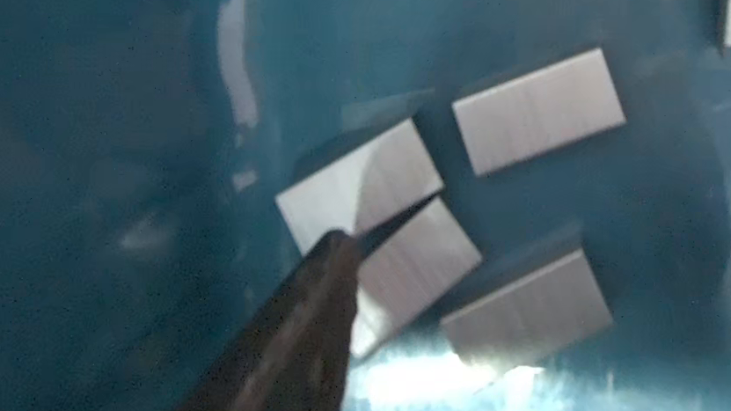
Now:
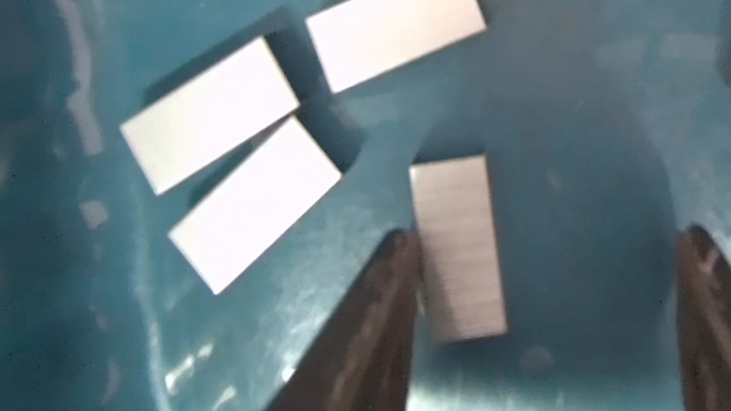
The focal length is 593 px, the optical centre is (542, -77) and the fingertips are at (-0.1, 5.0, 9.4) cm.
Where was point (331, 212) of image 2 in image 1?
[470, 287]
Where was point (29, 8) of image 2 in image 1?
[199, 88]
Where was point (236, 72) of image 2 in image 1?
[384, 151]
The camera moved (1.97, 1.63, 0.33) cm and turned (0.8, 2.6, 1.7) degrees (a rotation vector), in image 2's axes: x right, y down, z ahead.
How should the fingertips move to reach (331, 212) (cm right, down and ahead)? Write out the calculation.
Same point in image 1: (470, 287)
Lens distortion: small
With the camera's turn undone = (470, 287) rotated by (-0.8, -2.6, -1.7) degrees = (453, 303)
Parallax in x = 453 - 331 = 122 px
Pixels from centre = 453 - 542 = -89 px
Depth = (focal length * move right - pixels from centre * move ahead) / parallax = (593 * 1.97 - (-89) * 0.33) / 122 = (1168.21 - (-29.37)) / 122 = 1197.58 / 122 = 9.8 cm
Right of the camera: about -3.5 cm
Down from the camera: about 4.5 cm
From the fingertips = (right, down, depth) - fingertips = (-3.5, 4.5, 9.8) - (-0.1, 5.0, 9.4) = (-3.4, -0.5, 0.4) cm
Between the fingers? maybe
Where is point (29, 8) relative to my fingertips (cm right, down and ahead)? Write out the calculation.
Same point in image 1: (199, 88)
Lens distortion: small
With the camera's turn undone = (199, 88) rotated by (-0.8, -2.6, -1.7) degrees = (166, 113)
Parallax in x = 166 - 29 = 137 px
Pixels from centre = 166 - 542 = -376 px
Depth = (focal length * move right - pixels from centre * move ahead) / parallax = (593 * 1.97 - (-376) * 0.33) / 137 = (1168.21 - (-124.08)) / 137 = 1292.29 / 137 = 9.4 cm
Right of the camera = (x - centre x) * depth / focal length = (29 - 542) * 9.4 / 593 = -8.1 cm
Down from the camera = (y - centre y) * depth / focal length = (8 - (-77)) * 9.4 / 593 = 1.3 cm
From the fingertips = (right, down, depth) - fingertips = (-8.1, 1.3, 9.4) - (-0.1, 5.0, 9.4) = (-8.0, -3.7, 0.0) cm
Between the fingers? no
